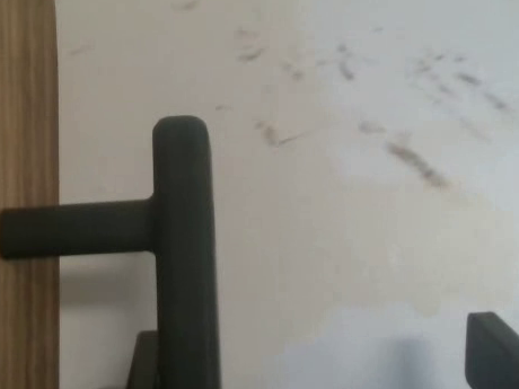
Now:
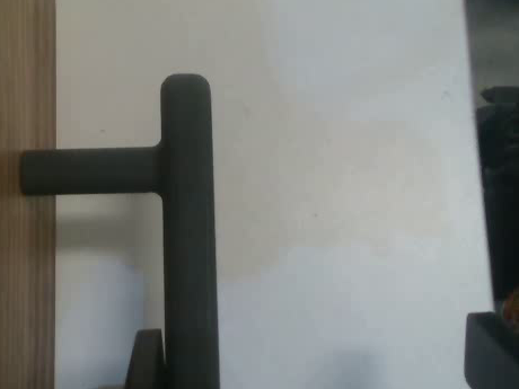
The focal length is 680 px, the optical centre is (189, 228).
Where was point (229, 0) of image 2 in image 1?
out of view
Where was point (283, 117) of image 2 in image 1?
out of view
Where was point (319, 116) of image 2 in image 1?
out of view
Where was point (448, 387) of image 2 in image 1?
out of view
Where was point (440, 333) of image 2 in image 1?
out of view
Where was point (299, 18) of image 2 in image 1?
out of view
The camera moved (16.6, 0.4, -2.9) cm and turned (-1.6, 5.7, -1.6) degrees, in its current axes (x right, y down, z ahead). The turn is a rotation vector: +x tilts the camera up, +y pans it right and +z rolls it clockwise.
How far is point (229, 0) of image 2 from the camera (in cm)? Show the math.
Match in image 1: out of view, so can't triangulate
Depth by eye: about 27.6 cm
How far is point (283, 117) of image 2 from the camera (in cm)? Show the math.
Match in image 1: out of view, so can't triangulate
Depth by eye: about 26.8 cm
